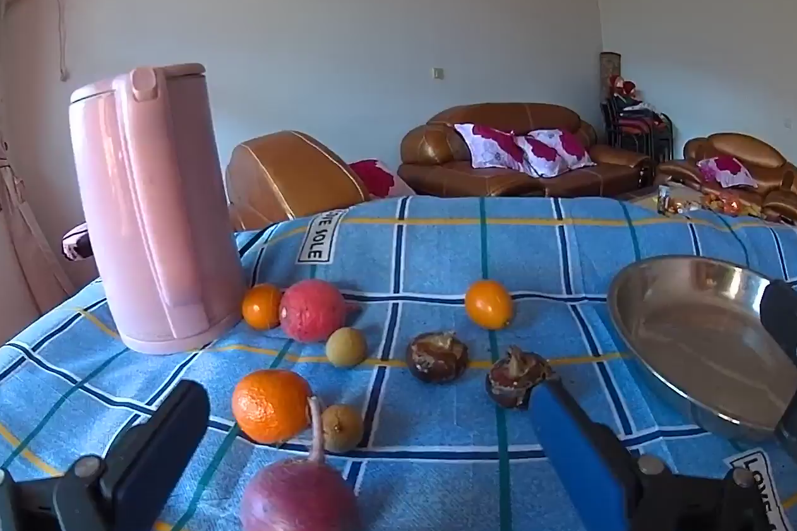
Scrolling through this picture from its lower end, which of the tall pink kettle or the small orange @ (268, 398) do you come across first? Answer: The small orange
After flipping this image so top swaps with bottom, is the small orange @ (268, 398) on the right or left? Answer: Left
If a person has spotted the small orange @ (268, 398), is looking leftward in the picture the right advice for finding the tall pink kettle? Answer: Yes
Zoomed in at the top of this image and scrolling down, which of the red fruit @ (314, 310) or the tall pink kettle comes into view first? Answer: The tall pink kettle
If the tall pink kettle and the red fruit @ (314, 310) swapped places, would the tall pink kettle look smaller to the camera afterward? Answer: Yes
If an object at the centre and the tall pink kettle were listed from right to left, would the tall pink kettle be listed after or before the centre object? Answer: After
